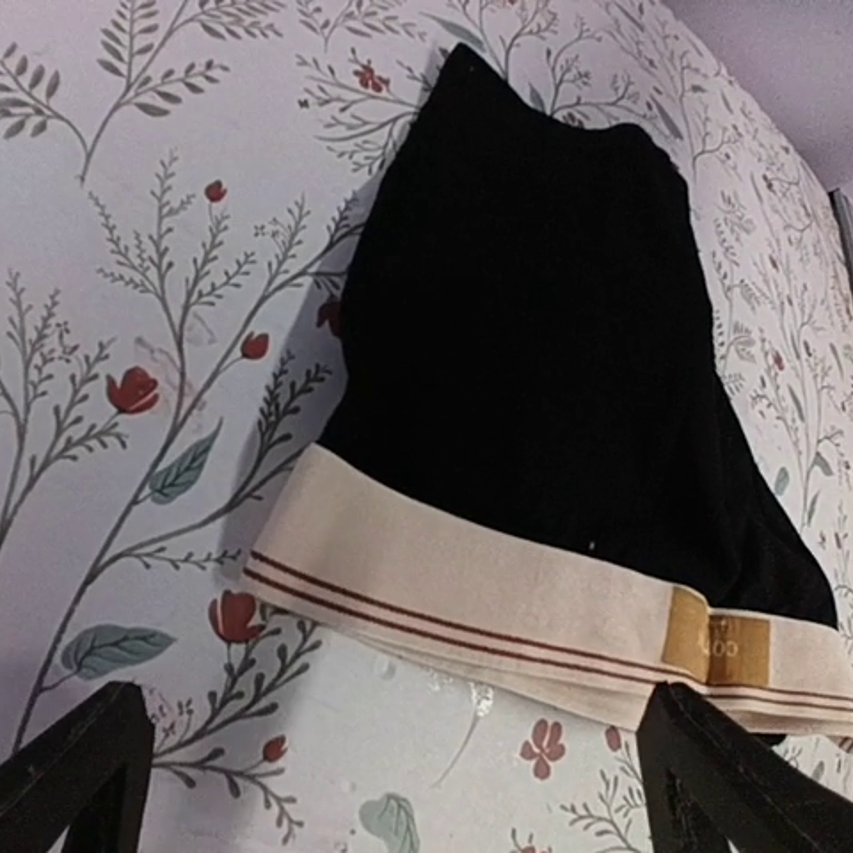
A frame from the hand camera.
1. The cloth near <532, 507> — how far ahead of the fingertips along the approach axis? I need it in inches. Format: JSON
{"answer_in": 2.7}
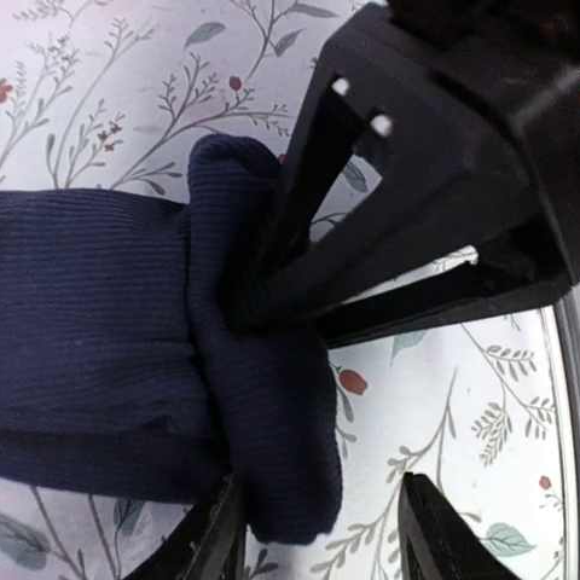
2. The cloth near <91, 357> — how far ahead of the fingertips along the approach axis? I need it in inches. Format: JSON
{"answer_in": 0.6}
